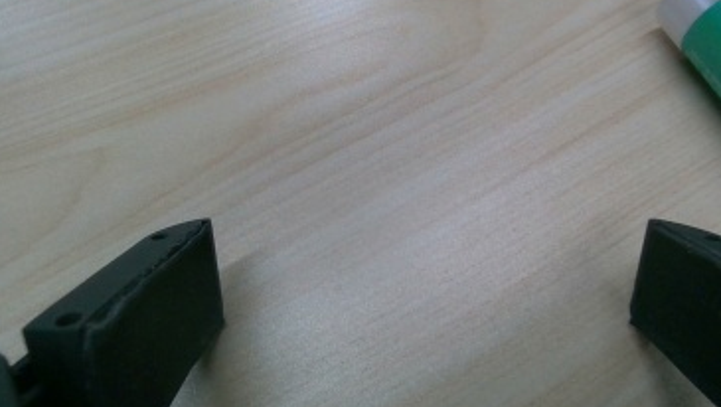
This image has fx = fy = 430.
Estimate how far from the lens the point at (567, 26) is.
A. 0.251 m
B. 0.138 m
B. 0.138 m
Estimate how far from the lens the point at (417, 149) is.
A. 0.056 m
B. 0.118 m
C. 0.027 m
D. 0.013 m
B. 0.118 m
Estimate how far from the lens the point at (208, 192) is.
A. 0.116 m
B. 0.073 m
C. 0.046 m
A. 0.116 m
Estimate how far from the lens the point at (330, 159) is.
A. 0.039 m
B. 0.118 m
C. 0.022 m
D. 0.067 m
B. 0.118 m
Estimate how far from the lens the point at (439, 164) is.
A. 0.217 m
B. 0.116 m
B. 0.116 m
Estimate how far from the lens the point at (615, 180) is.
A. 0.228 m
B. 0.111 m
B. 0.111 m
